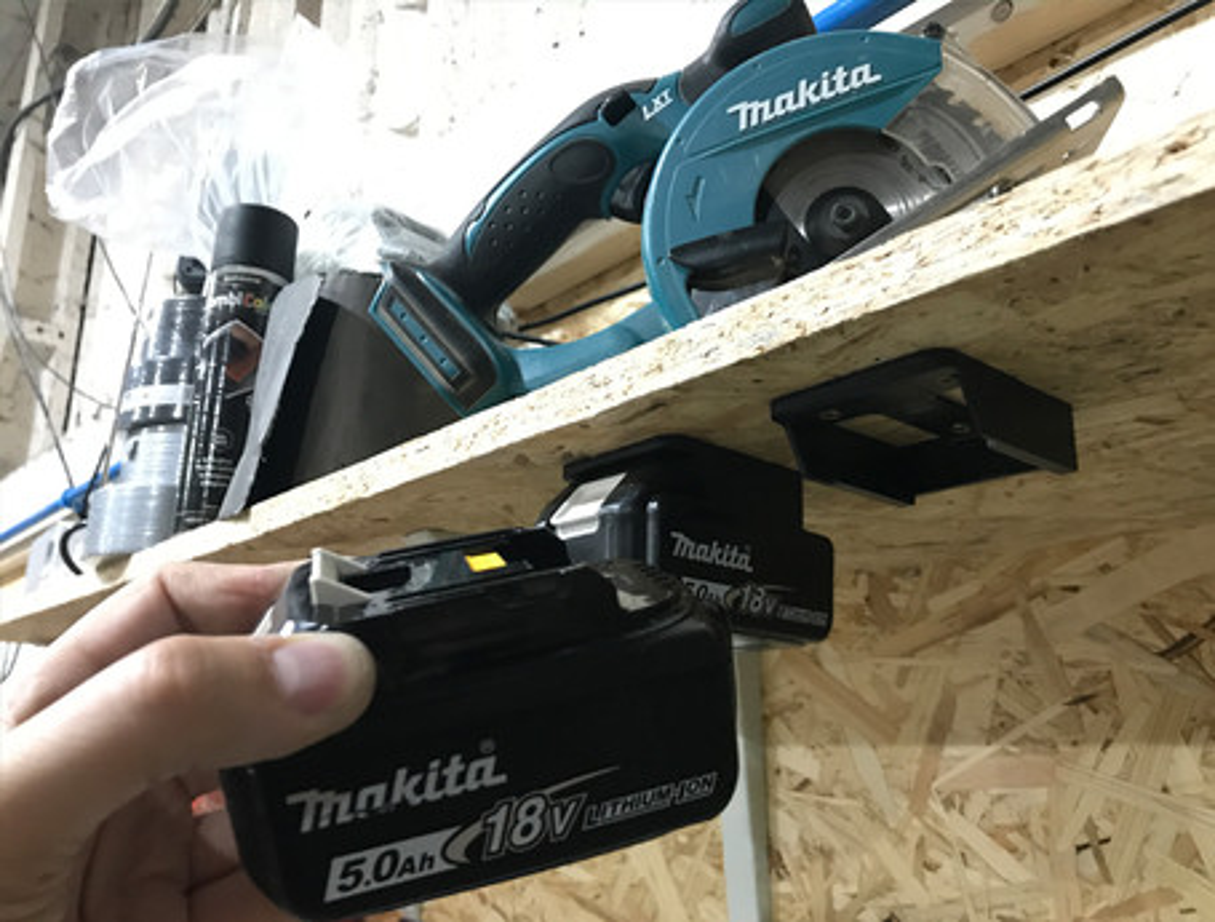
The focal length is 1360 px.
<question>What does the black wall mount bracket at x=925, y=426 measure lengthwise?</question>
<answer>Roughly 9.1 centimetres.</answer>
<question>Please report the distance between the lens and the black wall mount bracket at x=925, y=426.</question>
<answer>Roughly 44.1 centimetres.</answer>
